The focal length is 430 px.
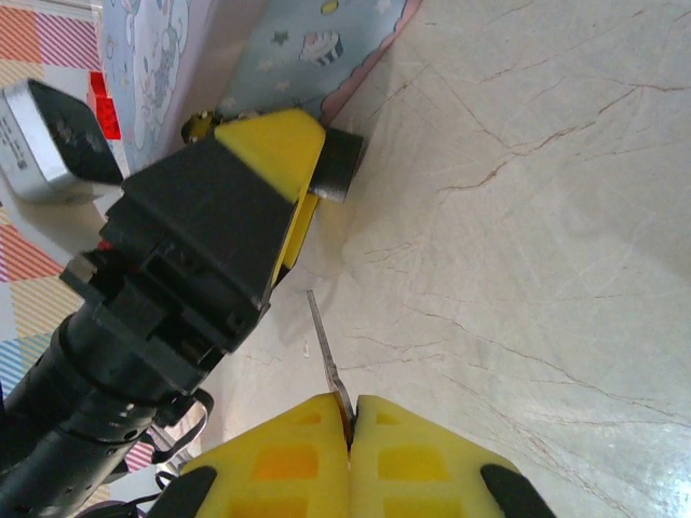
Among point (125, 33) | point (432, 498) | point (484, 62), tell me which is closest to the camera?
point (432, 498)

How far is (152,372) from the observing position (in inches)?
6.22

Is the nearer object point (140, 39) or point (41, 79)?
point (140, 39)

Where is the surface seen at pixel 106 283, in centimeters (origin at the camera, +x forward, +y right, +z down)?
(13.8, -7.7, 0.7)

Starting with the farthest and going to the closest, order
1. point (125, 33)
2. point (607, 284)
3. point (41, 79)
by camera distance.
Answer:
1. point (41, 79)
2. point (125, 33)
3. point (607, 284)

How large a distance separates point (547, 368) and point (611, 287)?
0.034 m

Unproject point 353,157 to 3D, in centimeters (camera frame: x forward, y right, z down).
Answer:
(18.7, 0.6, -4.6)

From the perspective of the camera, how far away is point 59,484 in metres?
0.164

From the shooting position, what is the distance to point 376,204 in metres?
0.190

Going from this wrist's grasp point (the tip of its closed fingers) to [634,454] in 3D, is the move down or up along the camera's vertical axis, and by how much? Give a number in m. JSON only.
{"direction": "down", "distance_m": 0.019}

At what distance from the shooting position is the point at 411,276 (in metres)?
0.178

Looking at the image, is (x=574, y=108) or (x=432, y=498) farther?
(x=574, y=108)

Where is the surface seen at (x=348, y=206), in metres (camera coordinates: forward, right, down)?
(0.206, 0.004, -0.026)

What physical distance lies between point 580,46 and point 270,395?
0.903 feet

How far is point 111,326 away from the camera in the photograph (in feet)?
0.442

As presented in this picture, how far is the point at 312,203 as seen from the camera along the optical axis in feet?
0.704

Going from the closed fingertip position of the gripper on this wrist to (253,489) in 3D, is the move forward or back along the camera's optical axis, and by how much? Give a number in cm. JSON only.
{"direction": "back", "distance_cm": 3.3}

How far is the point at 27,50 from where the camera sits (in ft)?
2.231

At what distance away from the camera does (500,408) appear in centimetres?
15.1

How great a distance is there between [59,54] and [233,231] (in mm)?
793

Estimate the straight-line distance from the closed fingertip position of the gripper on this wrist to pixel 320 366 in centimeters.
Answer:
15.7

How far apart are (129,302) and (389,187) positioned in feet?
0.360

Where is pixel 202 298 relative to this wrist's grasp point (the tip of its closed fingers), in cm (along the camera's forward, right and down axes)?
(4.7, -4.7, -2.3)

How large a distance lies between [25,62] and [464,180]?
81.6cm

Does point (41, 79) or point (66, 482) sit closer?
point (66, 482)

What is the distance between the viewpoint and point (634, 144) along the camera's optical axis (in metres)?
0.108
